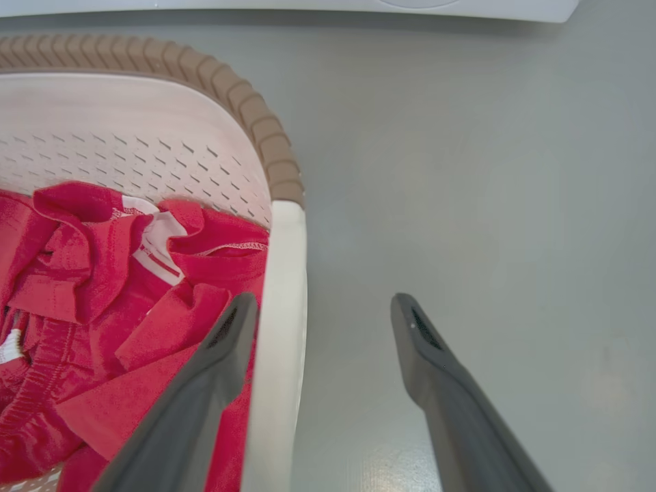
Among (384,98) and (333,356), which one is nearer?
(333,356)

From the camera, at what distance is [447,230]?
222 millimetres

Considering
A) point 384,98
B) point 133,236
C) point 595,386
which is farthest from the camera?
point 384,98

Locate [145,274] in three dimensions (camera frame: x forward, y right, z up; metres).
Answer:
(0.216, -0.119, -0.019)

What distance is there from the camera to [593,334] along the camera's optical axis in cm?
18.7

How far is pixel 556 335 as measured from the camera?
19.1cm

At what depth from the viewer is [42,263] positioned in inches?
8.16

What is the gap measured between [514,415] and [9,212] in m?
0.330

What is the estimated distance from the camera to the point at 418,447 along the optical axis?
186 mm

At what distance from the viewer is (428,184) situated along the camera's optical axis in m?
0.233

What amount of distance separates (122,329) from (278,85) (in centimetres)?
21.6

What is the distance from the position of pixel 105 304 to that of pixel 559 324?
10.82 inches

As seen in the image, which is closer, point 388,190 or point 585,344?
point 585,344

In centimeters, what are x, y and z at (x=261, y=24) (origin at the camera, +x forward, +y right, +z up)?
(30.3, -5.8, 19.1)

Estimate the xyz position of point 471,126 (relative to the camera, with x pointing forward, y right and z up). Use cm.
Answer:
(23.8, 9.7, 8.1)

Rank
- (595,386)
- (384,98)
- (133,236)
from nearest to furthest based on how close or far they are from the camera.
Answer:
1. (595,386)
2. (133,236)
3. (384,98)

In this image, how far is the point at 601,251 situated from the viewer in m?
0.199

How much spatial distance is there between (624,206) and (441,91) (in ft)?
0.451

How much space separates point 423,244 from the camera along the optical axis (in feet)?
0.730

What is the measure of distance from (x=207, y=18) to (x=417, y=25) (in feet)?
0.623

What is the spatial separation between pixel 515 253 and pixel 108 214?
25.8 centimetres

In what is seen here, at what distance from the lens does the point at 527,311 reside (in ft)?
0.651

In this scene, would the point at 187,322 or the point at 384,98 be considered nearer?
the point at 187,322
